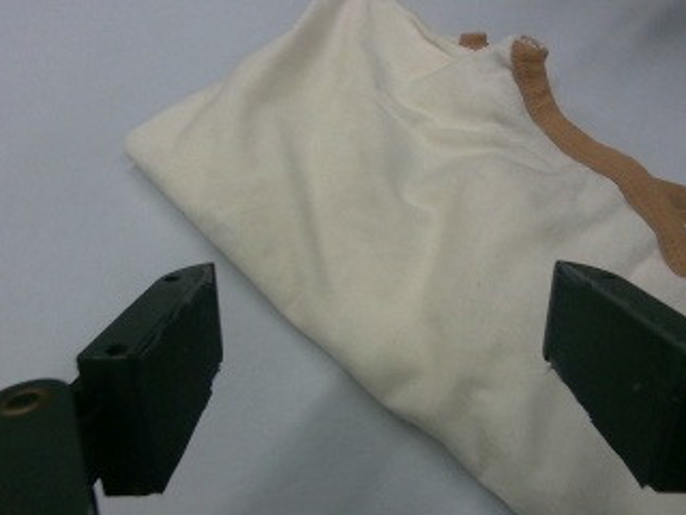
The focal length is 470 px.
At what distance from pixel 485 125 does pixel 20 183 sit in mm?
195

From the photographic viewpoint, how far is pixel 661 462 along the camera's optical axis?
2.65 inches

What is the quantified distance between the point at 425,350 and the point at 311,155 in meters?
0.091

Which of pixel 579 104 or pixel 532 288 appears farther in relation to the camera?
pixel 579 104

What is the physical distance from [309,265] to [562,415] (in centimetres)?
8.8

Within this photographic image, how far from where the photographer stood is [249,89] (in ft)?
0.606

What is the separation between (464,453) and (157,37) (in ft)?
0.803

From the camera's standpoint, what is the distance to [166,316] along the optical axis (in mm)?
75

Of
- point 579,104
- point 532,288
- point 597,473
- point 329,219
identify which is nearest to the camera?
point 597,473

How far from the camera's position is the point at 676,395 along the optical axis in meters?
0.065

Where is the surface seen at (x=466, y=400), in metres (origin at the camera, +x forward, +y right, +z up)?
(0.126, 0.034, -0.039)

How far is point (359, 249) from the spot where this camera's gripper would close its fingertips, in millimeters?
53

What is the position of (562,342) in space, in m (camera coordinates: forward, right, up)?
(0.090, 0.043, -0.016)

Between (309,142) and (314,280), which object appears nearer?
(314,280)

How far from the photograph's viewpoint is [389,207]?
0.556ft

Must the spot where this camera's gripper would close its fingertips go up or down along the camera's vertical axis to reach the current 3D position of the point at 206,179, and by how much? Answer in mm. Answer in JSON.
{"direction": "up", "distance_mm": 37}

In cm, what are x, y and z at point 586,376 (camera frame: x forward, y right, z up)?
(8.3, 4.4, -2.2)

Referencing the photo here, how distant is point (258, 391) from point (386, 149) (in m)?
0.102

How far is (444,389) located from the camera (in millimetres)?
129

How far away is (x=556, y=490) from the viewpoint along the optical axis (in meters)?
0.113

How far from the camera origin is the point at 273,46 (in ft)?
0.645

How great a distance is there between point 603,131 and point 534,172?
2.38 inches

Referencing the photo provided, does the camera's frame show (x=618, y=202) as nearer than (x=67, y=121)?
Yes

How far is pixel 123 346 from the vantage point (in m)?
0.067

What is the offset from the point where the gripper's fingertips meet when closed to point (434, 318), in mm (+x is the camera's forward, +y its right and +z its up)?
(27, 17, -11)

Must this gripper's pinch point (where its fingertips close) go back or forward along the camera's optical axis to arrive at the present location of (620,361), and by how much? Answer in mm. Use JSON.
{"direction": "back", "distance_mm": 38}

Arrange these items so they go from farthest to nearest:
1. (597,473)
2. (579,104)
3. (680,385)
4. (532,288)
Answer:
(579,104), (532,288), (597,473), (680,385)
